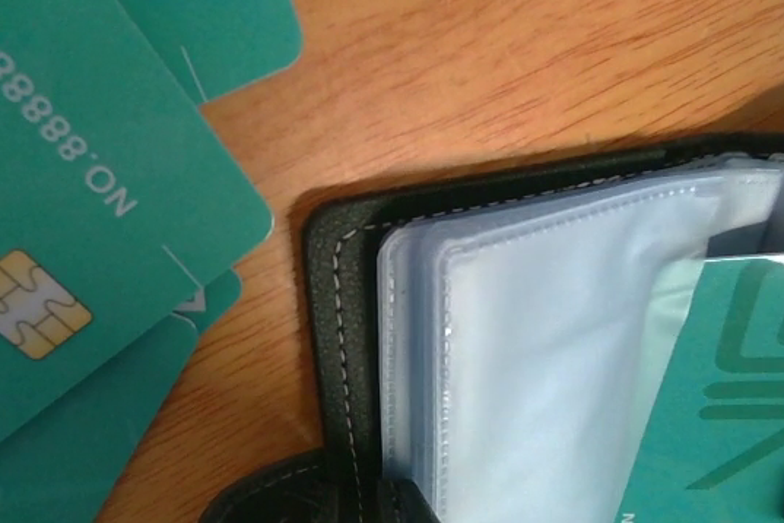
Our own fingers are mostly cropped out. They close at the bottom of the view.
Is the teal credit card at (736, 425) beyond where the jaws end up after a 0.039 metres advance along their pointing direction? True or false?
false

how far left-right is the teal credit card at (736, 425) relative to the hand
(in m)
0.071 right

